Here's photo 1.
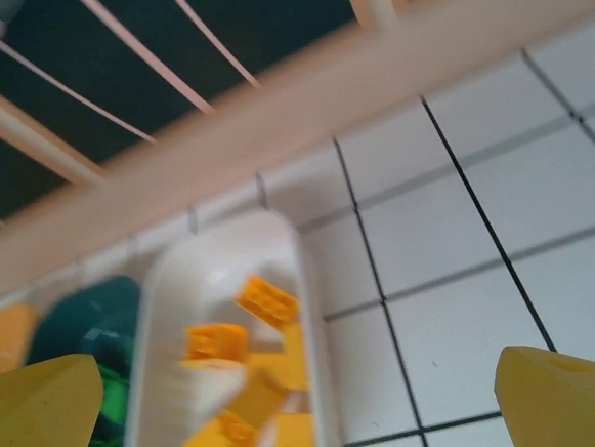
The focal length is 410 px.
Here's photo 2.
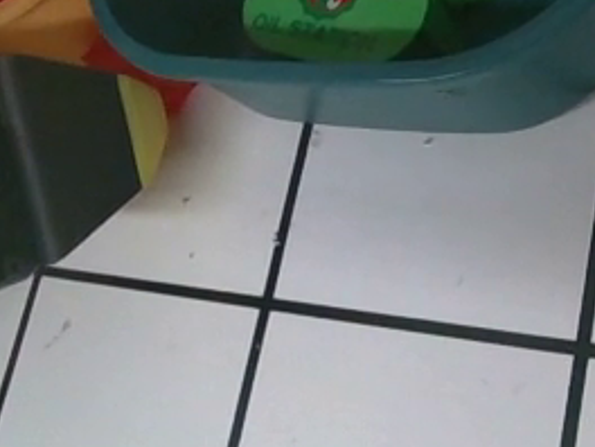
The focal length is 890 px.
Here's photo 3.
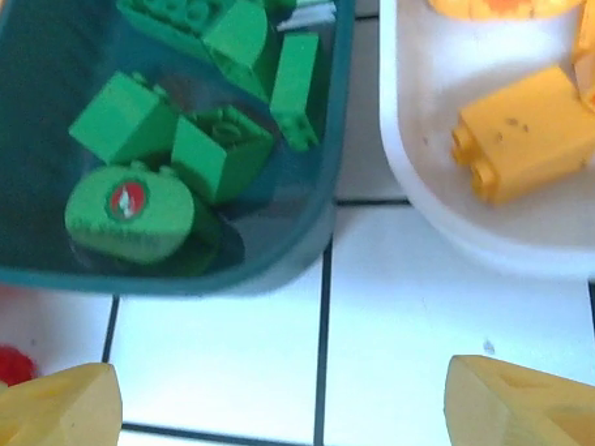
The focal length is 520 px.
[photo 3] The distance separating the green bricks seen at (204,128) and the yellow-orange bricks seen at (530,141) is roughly 13 centimetres.
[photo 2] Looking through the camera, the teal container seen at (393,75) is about 21 centimetres away.
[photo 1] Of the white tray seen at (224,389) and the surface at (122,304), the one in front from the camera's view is the white tray seen at (224,389).
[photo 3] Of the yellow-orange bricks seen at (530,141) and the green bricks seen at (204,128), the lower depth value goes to the yellow-orange bricks.
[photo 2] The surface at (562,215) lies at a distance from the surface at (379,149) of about 6 centimetres.
